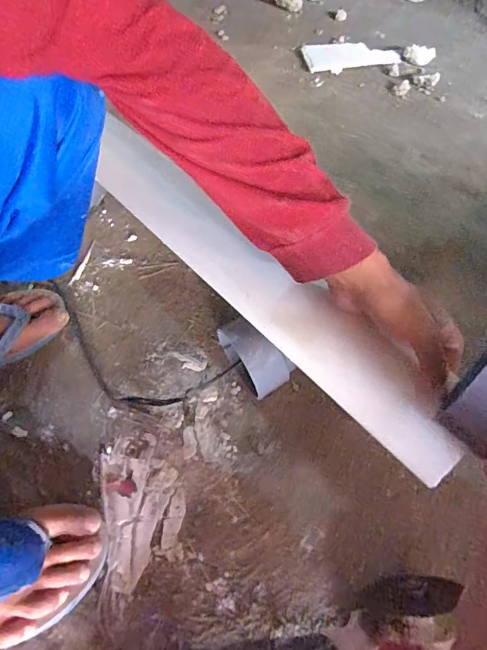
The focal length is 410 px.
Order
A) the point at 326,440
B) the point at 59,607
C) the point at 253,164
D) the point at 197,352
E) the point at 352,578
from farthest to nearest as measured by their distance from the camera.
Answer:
the point at 197,352
the point at 326,440
the point at 352,578
the point at 59,607
the point at 253,164

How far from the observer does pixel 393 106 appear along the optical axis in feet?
2.702

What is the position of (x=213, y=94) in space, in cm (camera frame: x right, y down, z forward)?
(-2.0, -15.0, 25.0)

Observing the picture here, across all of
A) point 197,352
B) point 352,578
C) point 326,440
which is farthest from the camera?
point 197,352

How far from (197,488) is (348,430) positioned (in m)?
0.187

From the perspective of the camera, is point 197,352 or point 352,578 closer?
point 352,578

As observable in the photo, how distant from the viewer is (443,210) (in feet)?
2.212

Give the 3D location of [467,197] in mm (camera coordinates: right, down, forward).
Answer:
(393, -225, 678)

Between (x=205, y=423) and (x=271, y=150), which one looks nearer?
(x=271, y=150)

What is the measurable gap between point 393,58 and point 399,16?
0.327m

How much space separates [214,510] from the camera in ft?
1.567

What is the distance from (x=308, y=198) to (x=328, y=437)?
1.035 feet

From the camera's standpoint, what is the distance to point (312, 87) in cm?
88.0

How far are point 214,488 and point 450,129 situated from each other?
793 mm

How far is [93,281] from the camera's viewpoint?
0.638m

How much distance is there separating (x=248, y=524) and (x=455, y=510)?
21.7cm

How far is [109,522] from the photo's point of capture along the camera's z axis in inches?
18.41

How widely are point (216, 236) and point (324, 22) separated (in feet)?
3.188

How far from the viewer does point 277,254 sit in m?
0.333

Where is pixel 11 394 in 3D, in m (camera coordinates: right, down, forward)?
(-0.293, 0.083, 0.539)

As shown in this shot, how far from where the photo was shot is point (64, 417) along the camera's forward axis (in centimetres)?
53.5

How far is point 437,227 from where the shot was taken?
2.172 feet

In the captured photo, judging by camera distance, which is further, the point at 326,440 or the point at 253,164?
the point at 326,440
